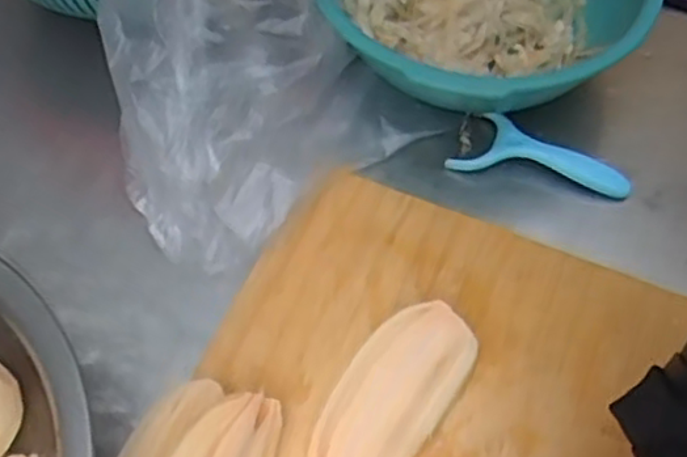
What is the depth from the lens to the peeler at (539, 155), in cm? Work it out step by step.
Edges: (446, 159), (631, 192)
True span across the view ≈ 15.2 cm
Apparent span = √((631 − 446)² + (192 − 159)²) = 188 px
Focal length ≈ 800 px
Distance from the camera = focal length × true span ÷ apparent span = 800 × 15.2 ÷ 188 = 64.7 cm
